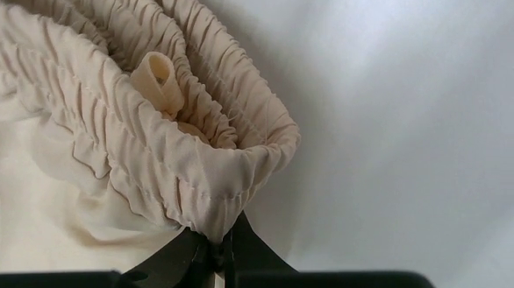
<question>Compute the distance between the fingertips and the gathered elastic waistband seen at (153, 152). Measure in inches. Reply in plain English.</question>
<answer>The straight-line distance between the gripper tips and the gathered elastic waistband seen at (153, 152) is 1.7 inches.</answer>
